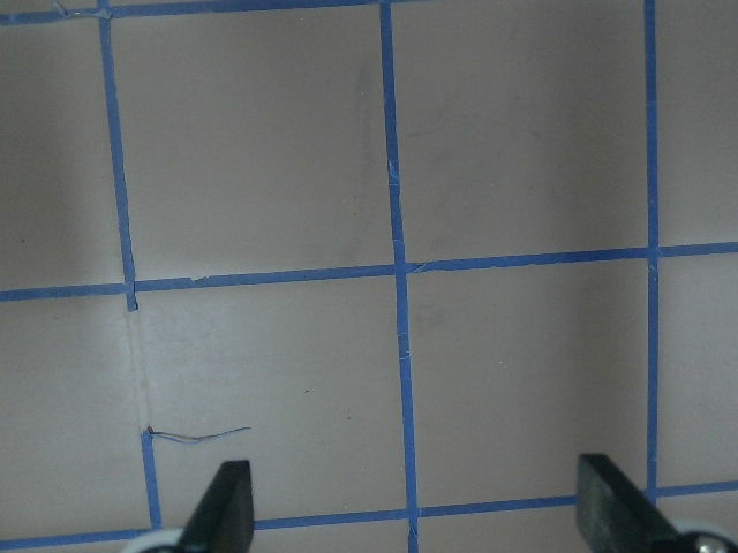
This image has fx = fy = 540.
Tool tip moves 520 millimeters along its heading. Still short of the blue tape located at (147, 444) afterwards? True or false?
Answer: false
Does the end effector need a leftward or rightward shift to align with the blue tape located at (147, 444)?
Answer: left
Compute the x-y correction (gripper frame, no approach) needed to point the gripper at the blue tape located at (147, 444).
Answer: 228 millimeters to the left, 137 millimeters down
